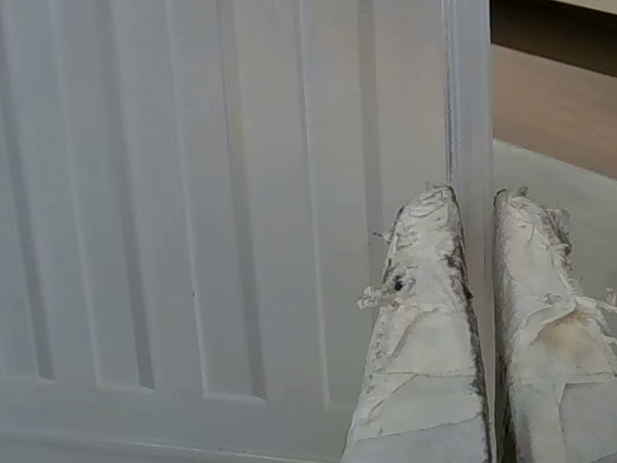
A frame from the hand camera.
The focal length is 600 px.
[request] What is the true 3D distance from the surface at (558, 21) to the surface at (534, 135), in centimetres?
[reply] about 44.6 centimetres
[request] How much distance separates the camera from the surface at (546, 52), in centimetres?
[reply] about 127.5 centimetres
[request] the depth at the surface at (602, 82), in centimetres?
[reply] about 116.2 centimetres
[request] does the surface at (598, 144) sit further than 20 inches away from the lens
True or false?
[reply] true
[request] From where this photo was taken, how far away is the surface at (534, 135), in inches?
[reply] about 42.7 inches
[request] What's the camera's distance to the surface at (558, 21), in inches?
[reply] about 53.2 inches
